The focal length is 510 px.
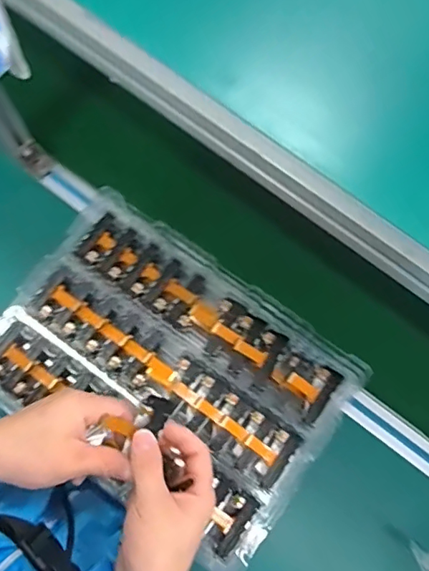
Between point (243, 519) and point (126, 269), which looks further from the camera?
point (126, 269)

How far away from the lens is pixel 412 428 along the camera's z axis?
0.75m

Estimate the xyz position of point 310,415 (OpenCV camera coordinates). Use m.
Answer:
(0.107, 0.146, 0.573)

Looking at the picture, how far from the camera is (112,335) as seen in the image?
23.17 inches

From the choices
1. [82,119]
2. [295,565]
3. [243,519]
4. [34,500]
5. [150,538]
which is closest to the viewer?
[150,538]

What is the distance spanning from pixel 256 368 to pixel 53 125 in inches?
22.14

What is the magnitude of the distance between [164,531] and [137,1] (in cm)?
87.0

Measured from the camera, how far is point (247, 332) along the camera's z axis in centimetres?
59.4

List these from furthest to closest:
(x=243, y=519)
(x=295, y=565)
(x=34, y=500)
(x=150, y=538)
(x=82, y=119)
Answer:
(x=82, y=119)
(x=295, y=565)
(x=243, y=519)
(x=34, y=500)
(x=150, y=538)

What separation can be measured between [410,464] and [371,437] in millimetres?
62

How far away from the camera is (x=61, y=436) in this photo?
16.73 inches

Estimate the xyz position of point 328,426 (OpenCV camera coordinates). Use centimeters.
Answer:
(12.7, 15.8, 57.1)

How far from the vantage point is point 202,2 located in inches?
36.18

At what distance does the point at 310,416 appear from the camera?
0.57 metres

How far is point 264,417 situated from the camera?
570 millimetres

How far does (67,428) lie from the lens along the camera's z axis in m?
0.43

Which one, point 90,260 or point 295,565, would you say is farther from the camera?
point 295,565

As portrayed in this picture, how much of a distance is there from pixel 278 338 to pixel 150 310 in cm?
15.3

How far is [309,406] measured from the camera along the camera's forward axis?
576 millimetres

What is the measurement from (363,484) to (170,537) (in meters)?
0.38

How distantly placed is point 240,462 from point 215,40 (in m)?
0.76

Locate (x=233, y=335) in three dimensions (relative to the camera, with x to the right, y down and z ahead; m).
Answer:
(0.021, 0.059, 0.593)
